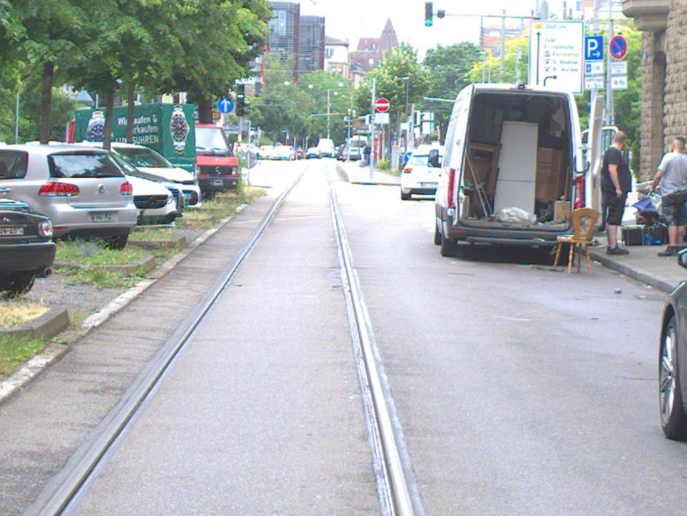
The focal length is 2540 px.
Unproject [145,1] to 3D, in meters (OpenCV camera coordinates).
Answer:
(-2.93, -3.75, 37.33)

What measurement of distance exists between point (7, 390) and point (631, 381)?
15.7 ft

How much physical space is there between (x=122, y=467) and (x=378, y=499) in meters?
1.56

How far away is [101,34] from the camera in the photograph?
102ft

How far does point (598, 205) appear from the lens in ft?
119

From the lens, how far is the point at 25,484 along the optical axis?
38.0ft

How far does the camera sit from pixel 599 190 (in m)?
36.2

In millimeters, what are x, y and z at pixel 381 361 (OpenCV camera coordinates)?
(277, 747, 18552)

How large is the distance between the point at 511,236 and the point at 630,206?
18.2 feet

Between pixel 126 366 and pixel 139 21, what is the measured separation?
19570 millimetres

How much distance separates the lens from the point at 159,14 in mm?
37106

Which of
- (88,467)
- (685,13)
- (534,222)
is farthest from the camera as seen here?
(685,13)

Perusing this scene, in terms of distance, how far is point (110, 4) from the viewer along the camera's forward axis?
3717cm

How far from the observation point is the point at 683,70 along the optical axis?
51808mm

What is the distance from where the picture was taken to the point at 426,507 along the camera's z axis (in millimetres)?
11078

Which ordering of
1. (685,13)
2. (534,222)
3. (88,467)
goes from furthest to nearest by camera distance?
(685,13)
(534,222)
(88,467)

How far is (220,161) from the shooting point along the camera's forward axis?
61.7 meters

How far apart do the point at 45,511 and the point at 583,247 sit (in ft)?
80.1

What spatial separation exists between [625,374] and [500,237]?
702 inches

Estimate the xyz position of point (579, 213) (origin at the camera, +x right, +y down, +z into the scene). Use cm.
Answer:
(345, -66, 3719)

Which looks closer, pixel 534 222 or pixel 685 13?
pixel 534 222

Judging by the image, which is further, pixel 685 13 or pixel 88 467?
pixel 685 13

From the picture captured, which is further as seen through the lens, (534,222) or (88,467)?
(534,222)
